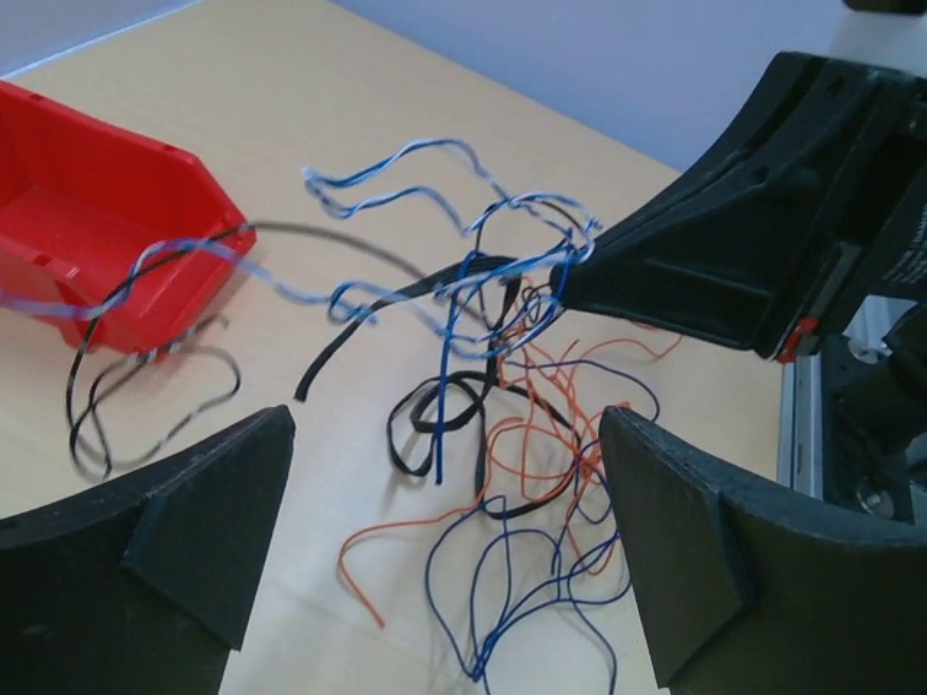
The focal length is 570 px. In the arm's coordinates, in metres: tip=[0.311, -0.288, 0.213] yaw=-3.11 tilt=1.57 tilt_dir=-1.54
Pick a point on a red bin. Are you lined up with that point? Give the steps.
Red bin: at (102, 238)
Spot straight below the gripper: (371, 617)
Error right in the image ≈ -0.217 m
Error up in the image ≈ 0.233 m
Image right, in the arm's axes = (cos(yaw), sin(yaw)) = (cos(-3.11), sin(-3.11)) = (-1.000, -0.032)
Image up, in the arm's axes = (-sin(yaw), cos(yaw)) = (0.032, -1.000)
Move = error right * image right + error up * image up = -0.217 * (-1.000, -0.032) + 0.233 * (0.032, -1.000) = (0.224, -0.226) m
New position = tip + move = (0.311, -0.288) + (0.224, -0.226) = (0.535, -0.514) m
Length of the move = sqrt(0.224^2 + (-0.226)^2) = 0.318 m
Lined up (within 0.02 m)? 0.318 >= 0.02, so no
